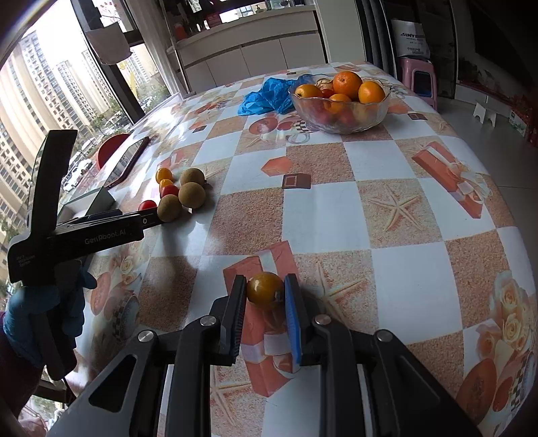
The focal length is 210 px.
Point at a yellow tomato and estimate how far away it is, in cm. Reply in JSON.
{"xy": [266, 290], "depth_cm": 11.0}
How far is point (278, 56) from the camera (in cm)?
109.4
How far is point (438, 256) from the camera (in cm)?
10.5
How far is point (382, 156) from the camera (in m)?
0.172
